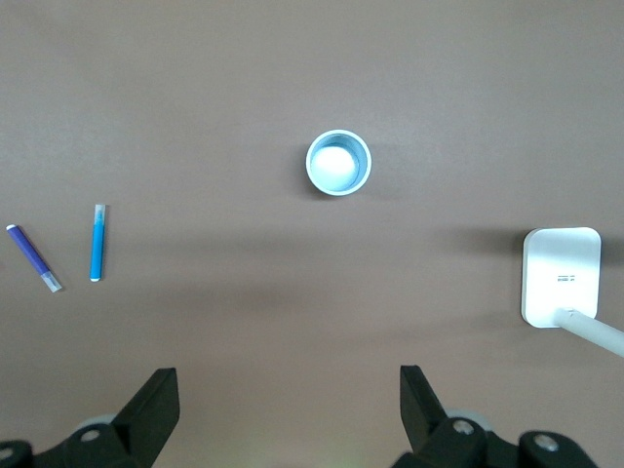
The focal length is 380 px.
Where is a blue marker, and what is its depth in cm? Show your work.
Location: (100, 209)
Endpoints: (95, 281), (100, 205)
Size in pixels = sqrt((100 - 95)^2 + (281 - 205)^2) = 76 px
Actual size: about 12.9 cm
Depth = focal length * actual size / size in pixels = 380 * 12.9 / 76 = 64.5 cm
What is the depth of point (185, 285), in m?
0.65
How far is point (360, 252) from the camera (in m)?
0.63
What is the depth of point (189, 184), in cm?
62.3
